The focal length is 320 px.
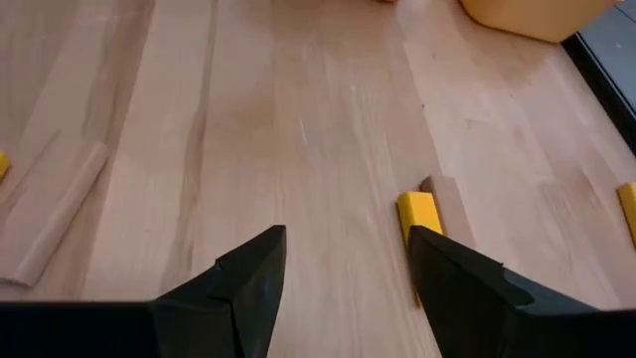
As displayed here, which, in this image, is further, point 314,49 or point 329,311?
point 314,49

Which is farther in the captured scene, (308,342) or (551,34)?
(551,34)

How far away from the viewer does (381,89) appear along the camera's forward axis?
29.0cm

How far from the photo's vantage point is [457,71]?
349 mm

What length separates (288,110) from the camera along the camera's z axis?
24.3cm

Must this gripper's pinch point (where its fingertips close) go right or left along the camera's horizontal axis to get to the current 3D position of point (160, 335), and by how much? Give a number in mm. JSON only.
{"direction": "left", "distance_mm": 29}

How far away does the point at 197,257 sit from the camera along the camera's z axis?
173 millimetres

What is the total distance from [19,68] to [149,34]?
0.266 ft

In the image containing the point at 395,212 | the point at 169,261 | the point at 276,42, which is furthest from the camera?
the point at 276,42

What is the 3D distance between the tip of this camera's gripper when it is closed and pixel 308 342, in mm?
93

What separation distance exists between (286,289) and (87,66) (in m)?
0.191

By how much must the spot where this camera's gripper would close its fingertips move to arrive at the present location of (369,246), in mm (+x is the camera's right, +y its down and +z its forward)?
(22, 24, 101)

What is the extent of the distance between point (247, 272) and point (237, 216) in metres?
0.127

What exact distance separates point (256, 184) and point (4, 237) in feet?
0.393

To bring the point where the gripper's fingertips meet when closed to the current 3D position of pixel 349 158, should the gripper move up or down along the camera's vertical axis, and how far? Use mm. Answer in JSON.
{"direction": "up", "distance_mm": 35}

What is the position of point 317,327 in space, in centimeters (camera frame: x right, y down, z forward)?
(-0.1, 8.0, 17.6)

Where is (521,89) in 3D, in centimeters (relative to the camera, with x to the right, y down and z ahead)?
(23.6, -10.8, 37.4)

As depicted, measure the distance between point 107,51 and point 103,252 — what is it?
0.463 feet

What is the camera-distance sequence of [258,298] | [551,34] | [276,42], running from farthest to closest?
[551,34] → [276,42] → [258,298]

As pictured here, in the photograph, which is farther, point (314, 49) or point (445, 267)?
point (314, 49)

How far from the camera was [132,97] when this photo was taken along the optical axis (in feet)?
0.676

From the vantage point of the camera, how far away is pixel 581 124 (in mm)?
380

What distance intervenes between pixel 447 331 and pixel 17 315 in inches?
3.26

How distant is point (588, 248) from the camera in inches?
10.98

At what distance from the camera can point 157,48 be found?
0.232 meters

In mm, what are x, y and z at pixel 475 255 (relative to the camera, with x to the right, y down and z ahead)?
(39, 19, 81)

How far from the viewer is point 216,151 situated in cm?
20.7
